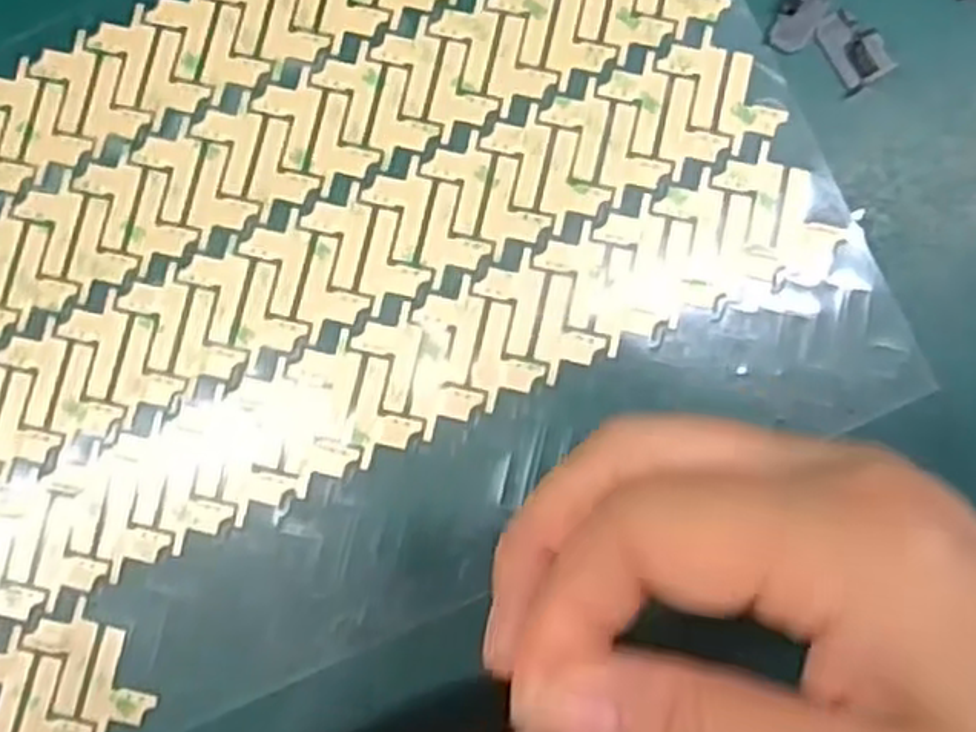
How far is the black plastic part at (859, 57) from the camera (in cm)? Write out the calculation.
Edges: (830, 13), (875, 84)
Actual size ≈ 2.1 cm
Apparent size = √((875 - 830)² + (84 - 13)²) = 84 px
Focal length ≈ 1010 px
Depth = focal length × actual size / apparent size = 1010 × 2.1 / 84 = 25.2 cm
